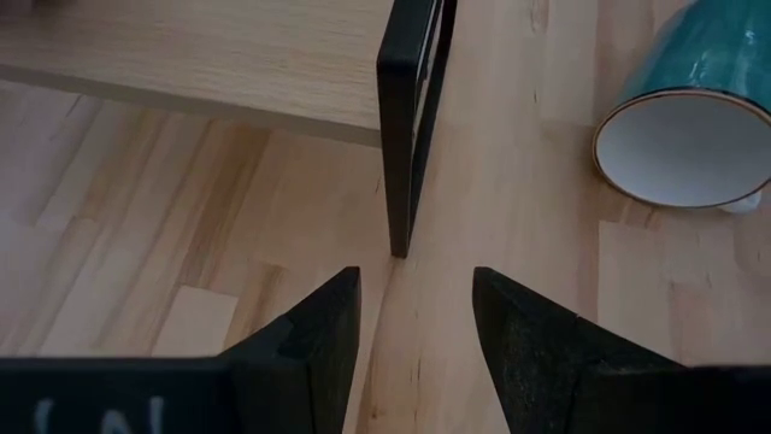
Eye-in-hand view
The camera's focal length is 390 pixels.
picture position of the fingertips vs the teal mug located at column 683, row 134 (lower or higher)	Lower.
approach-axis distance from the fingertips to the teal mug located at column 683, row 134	14 cm.
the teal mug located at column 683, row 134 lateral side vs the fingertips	Right.
